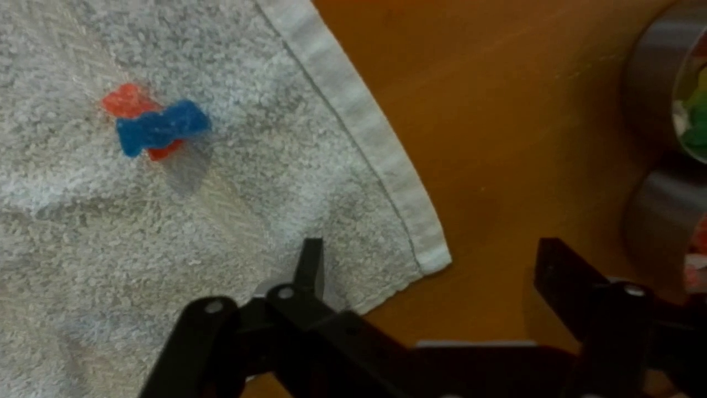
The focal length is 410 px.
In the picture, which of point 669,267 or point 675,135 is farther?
point 669,267

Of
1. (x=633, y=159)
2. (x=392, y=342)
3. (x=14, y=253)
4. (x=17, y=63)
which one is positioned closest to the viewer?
(x=392, y=342)

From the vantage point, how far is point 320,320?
97 mm

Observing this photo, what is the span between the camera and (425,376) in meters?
0.075

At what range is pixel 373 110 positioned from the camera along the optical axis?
5.95 inches

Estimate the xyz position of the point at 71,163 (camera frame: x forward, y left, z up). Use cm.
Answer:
(14.3, 10.1, 1.4)

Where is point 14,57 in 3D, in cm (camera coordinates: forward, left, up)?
(12.9, 10.9, 4.6)

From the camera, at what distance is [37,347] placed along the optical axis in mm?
169

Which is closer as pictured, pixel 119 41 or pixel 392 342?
pixel 392 342

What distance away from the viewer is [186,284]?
0.167m

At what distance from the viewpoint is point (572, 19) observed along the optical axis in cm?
15.1

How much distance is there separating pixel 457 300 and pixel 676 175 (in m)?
0.105

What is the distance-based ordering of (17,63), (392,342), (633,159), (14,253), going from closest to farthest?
(392,342), (17,63), (14,253), (633,159)

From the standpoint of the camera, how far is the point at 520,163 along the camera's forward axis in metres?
0.170

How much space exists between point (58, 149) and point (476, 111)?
15.3 centimetres

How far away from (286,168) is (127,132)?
0.176 feet

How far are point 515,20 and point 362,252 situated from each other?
10.7cm

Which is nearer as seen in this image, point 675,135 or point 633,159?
point 675,135

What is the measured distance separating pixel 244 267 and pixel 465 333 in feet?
0.365

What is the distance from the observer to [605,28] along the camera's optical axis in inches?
6.06

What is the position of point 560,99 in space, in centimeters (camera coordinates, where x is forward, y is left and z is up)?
(16.2, -8.1, 4.1)

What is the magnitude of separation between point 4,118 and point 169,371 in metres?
0.112

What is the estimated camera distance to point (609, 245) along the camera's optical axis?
0.191m
